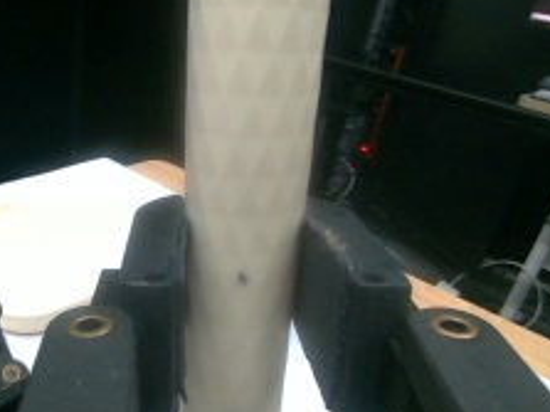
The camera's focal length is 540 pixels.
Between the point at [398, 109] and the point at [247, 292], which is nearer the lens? The point at [247, 292]
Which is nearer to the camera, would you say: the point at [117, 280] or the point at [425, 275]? The point at [117, 280]
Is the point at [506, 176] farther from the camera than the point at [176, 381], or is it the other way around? The point at [506, 176]
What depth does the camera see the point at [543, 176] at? ~1.70m
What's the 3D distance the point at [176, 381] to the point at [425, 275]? ~1.90m
